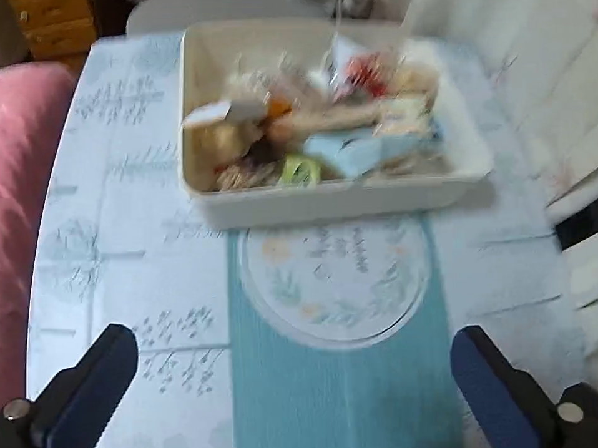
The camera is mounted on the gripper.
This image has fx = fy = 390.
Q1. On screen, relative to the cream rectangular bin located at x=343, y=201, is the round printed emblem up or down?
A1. down

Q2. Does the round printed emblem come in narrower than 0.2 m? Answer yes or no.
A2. yes

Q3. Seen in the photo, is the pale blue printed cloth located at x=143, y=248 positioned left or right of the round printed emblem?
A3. left

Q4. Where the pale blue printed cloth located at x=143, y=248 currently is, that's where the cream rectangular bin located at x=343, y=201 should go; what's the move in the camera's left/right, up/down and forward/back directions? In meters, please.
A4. left by 0.204 m, then down by 0.047 m, then forward by 0.014 m

